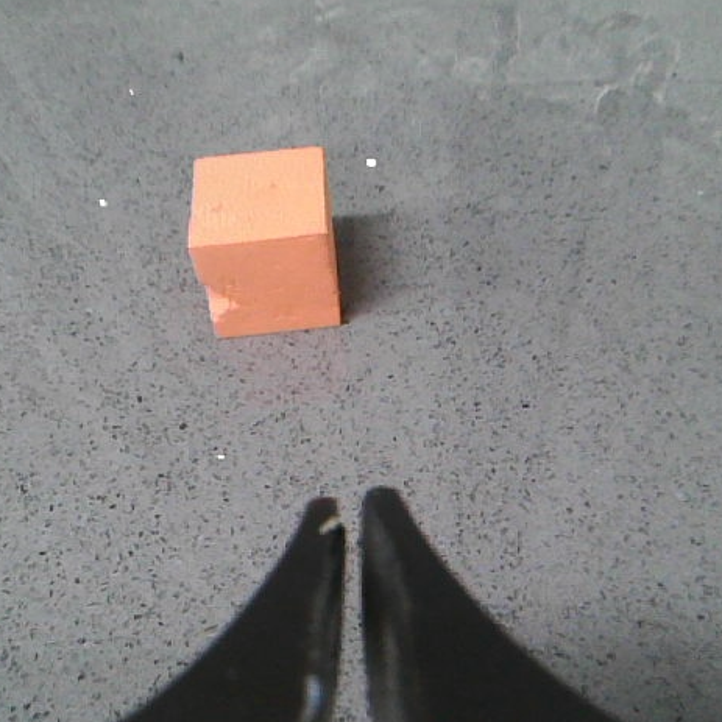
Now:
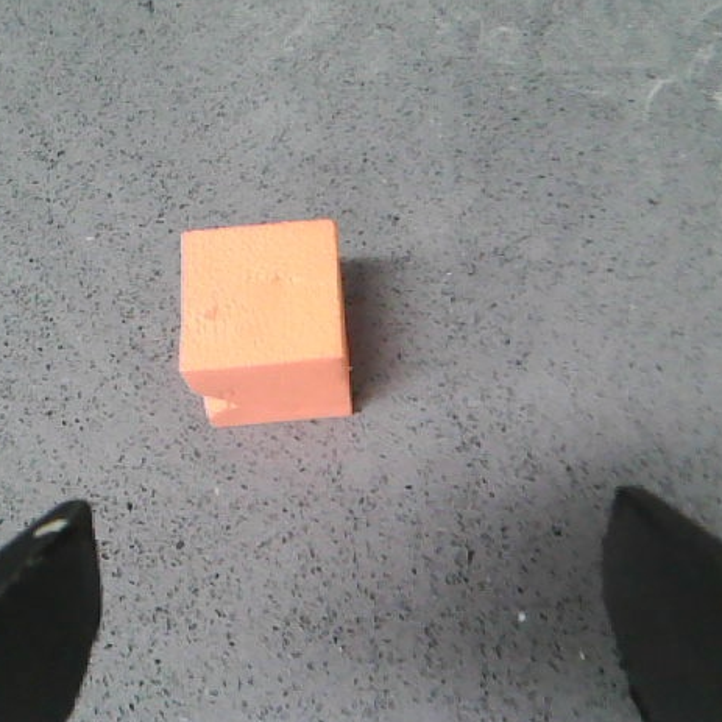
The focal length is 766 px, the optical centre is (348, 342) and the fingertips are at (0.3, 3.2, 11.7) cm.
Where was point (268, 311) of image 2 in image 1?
[265, 205]
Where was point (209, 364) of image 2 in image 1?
[213, 240]
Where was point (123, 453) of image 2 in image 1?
[137, 360]
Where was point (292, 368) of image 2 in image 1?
[283, 246]
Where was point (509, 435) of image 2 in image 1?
[481, 335]
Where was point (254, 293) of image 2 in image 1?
[254, 195]
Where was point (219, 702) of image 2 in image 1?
[212, 546]
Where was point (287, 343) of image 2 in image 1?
[279, 225]
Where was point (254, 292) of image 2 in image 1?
[254, 194]
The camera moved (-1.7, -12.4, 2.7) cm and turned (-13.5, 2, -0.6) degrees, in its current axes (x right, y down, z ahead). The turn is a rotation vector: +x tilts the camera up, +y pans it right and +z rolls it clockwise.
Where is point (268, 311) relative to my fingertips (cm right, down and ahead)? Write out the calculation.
Same point in image 1: (265, 205)
Lens distortion: small
With the camera's turn undone = (265, 205) rotated by (13.5, -2, 0.6) degrees = (233, 4)
Parallax in y = 4 − 311 = -307 px
Pixels from centre = 4 − 342 = -338 px
Depth = (focal length × move down − pixels from centre × move ahead) / parallax = (766 × (-12.4) − (-338) × 2.7) / (-307) = (-9498.4 − (-912.6)) / (-307) = -8585.8 / (-307) = 28.0 cm
Right of the camera = (x − centre x) × depth / focal length = (268 − 348) × 28.0 / 766 = -2.9 cm
Down from the camera = (y − centre y) × depth / focal length = (311 − 342) × 28.0 / 766 = -1.1 cm
Offset = (right, down, depth) − fingertips = (-2.9, -1.1, 28.0) − (0.3, 3.2, 11.7) = (-3.2, -4.3, 16.3) cm
Between the fingers? no
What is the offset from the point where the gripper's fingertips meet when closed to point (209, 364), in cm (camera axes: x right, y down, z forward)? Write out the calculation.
Same point in image 1: (213, 240)
Lens distortion: small
With the camera's turn undone = (213, 240) rotated by (13.5, -2, 0.6) degrees = (178, 43)
Parallax in y = 43 − 364 = -321 px
Pixels from centre = 43 − 342 = -299 px
Depth = (focal length × move down − pixels from centre × move ahead) / parallax = (766 × (-12.4) − (-299) × 2.7) / (-321) = (-9498.4 − (-807.3)) / (-321) = -8691.1 / (-321) = 27.1 cm
Right of the camera = (x − centre x) × depth / focal length = (209 − 348) × 27.1 / 766 = -4.9 cm
Down from the camera = (y − centre y) × depth / focal length = (364 − 342) × 27.1 / 766 = 0.8 cm
Offset = (right, down, depth) − fingertips = (-4.9, 0.8, 27.1) − (0.3, 3.2, 11.7) = (-5.2, -2.4, 15.4) cm
Between the fingers? no
